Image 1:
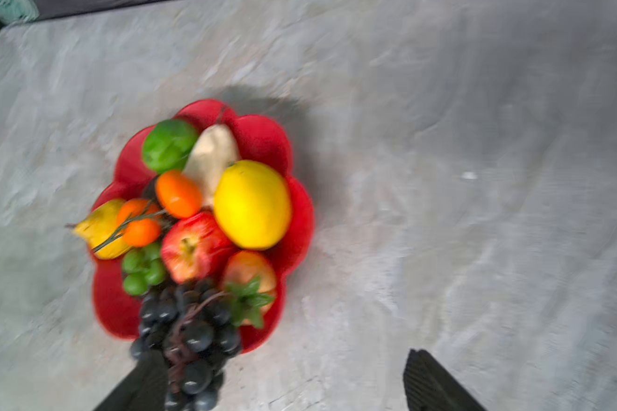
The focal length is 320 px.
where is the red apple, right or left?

Left.

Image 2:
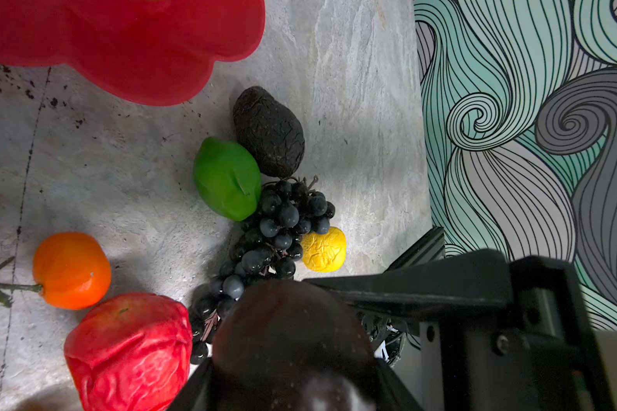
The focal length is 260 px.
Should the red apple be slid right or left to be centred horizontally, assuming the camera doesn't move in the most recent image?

Right.

